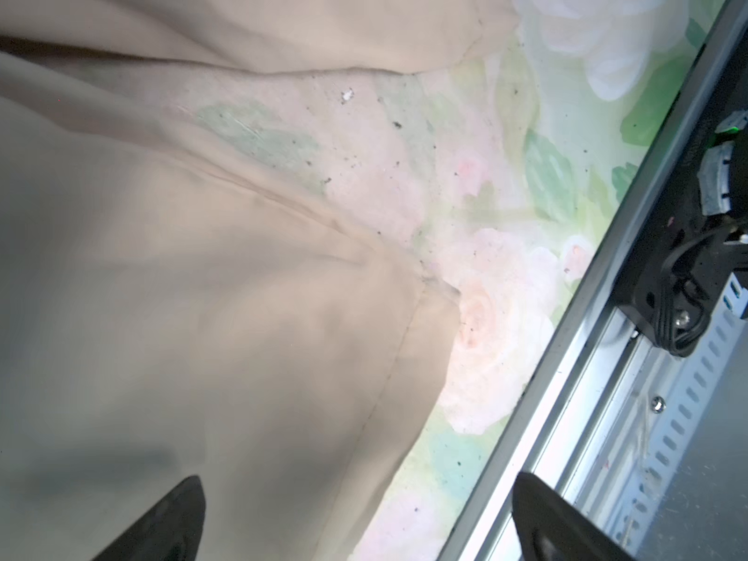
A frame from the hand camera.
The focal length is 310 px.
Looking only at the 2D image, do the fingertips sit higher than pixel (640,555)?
yes
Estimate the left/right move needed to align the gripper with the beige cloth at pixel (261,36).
0.031 m to the left
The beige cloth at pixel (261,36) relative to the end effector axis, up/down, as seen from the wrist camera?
0.116 m up
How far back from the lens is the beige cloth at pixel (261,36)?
0.107 m
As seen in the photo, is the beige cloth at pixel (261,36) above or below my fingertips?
above
